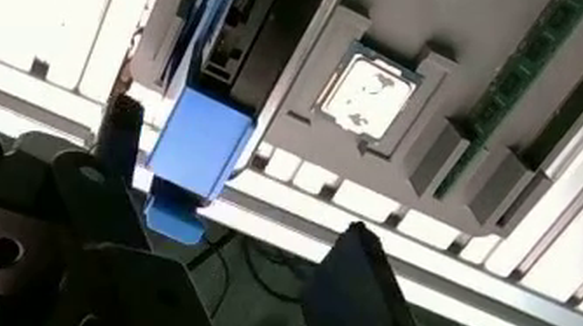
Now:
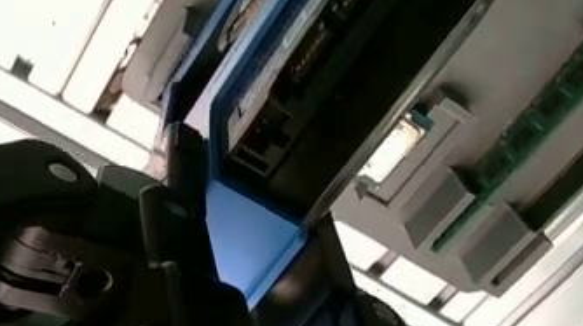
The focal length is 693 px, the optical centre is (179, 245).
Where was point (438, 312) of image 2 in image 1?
[458, 256]
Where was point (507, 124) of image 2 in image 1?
[496, 71]
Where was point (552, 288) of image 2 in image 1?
[570, 218]
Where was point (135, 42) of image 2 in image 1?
[139, 32]
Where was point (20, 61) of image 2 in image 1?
[37, 62]
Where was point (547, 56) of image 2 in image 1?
[527, 0]
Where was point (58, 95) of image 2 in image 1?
[75, 89]
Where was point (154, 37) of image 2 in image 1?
[155, 25]
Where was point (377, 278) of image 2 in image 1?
[394, 228]
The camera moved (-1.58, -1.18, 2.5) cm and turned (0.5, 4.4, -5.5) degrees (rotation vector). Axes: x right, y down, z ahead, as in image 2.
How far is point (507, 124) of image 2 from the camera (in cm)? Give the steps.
Same point in image 1: (496, 71)
Lens distortion: small
Corrected for the turn = (496, 71) rotated by (-0.5, -4.4, 5.5) degrees = (447, 110)
Disparity in x = 447 − 507 = -60 px
Pixels from centre = 447 − 179 = 268 px
Depth = (focal length × move right − pixels from centre × move ahead) ÷ disparity = (693 × (-1.58) − 268 × 2.5) ÷ (-60) = (-1094.94 − 670) ÷ (-60) = -1764.94 ÷ (-60) = 29.4 cm
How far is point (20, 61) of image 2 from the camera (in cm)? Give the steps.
Same point in image 1: (37, 62)
Lens distortion: small
Corrected for the turn = (37, 62) rotated by (-0.5, -4.4, 5.5) degrees = (-1, 50)
Disparity in x = -1 − 20 = -21 px
Pixels from centre = -1 − 179 = -180 px
Depth = (focal length × move right − pixels from centre × move ahead) ÷ disparity = (693 × (-1.58) − (-180) × 2.5) ÷ (-21) = (-1094.94 − (-450)) ÷ (-21) = -644.94 ÷ (-21) = 30.7 cm
